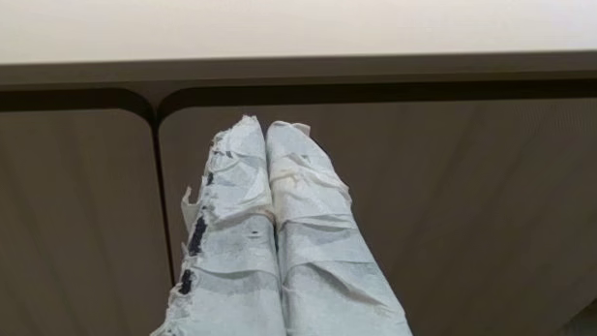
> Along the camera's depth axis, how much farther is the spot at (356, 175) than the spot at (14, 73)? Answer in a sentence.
Along the optical axis, the spot at (356, 175) is offset behind the spot at (14, 73) by 10.8 centimeters.
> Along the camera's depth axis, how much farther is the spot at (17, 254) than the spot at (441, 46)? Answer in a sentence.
Along the optical axis, the spot at (17, 254) is offset behind the spot at (441, 46) by 10.8 centimeters.
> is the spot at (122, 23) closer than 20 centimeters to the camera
No
